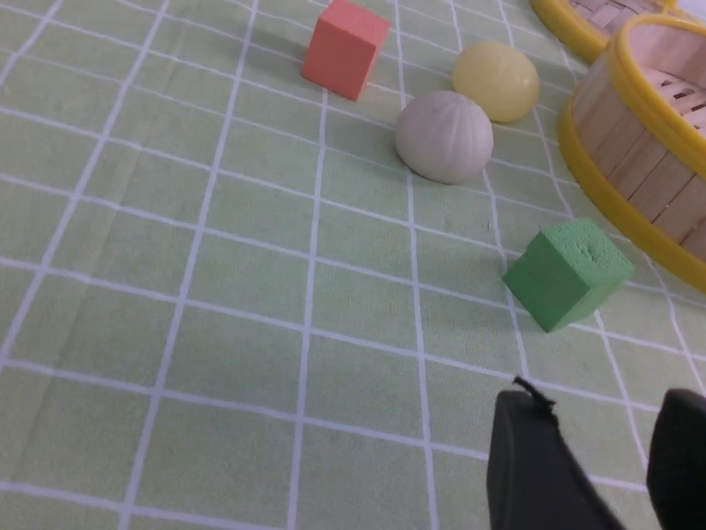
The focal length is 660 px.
### I'd like to know the width of the green cube at (x=571, y=267). Use mm.
48 mm

